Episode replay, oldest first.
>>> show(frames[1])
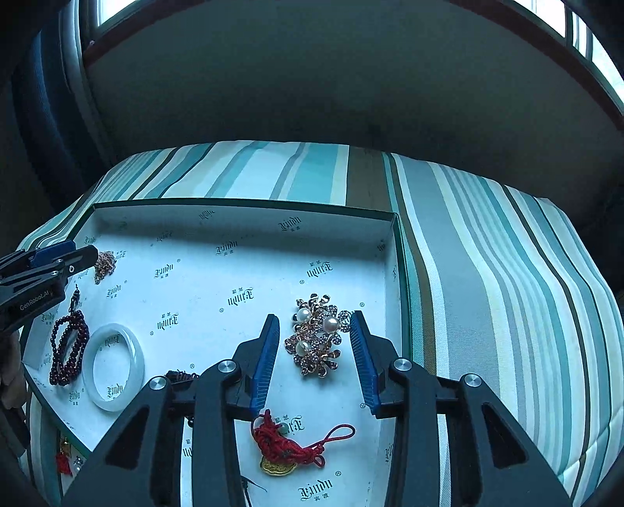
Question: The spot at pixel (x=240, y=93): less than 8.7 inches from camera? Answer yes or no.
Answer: No.

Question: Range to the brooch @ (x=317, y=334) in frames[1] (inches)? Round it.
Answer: 5 inches.

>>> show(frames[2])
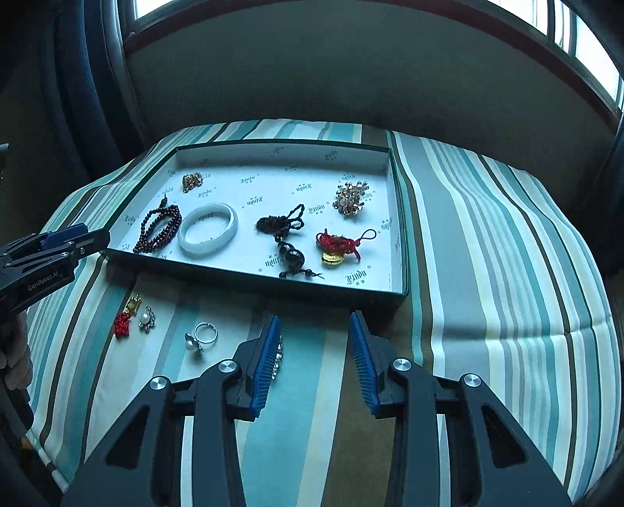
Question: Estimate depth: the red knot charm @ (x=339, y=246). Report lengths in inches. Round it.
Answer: 8 inches.

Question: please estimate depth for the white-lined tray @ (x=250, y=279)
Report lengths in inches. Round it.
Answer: 7 inches.

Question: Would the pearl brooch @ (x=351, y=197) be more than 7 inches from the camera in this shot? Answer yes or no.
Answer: Yes.

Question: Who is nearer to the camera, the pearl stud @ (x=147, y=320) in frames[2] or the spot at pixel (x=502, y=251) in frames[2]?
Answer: The pearl stud @ (x=147, y=320) in frames[2].

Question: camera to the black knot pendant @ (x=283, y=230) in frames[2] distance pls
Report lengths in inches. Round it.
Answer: 9 inches.

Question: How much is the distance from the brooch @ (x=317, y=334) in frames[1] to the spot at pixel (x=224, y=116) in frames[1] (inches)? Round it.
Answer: 22 inches.

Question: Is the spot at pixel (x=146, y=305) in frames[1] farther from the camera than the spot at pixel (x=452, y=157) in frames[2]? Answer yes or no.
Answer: No.

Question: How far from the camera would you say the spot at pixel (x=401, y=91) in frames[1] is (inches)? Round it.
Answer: 15 inches.

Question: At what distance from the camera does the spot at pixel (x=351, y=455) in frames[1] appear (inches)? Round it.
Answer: 4 inches.

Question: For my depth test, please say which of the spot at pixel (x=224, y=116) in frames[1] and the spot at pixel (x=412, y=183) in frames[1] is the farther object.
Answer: The spot at pixel (x=224, y=116) in frames[1].

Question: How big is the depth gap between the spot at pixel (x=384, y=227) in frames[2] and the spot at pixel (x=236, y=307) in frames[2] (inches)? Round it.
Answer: 2 inches.

